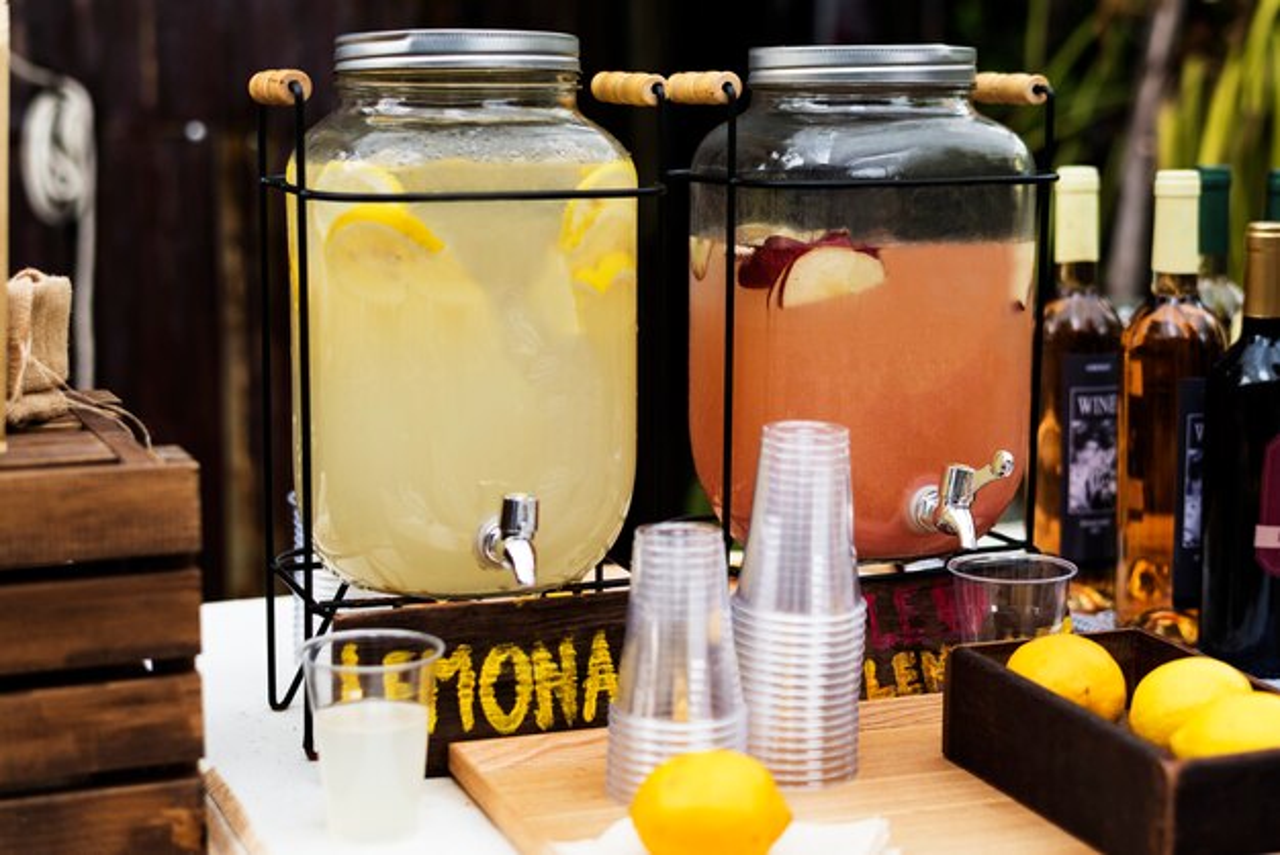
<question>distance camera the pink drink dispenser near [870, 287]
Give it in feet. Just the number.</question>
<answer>6.0</answer>
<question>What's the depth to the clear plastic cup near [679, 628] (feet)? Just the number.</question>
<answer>5.4</answer>
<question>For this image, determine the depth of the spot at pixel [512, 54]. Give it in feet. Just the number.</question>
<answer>5.8</answer>
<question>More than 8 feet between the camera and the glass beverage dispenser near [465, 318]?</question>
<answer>nope</answer>
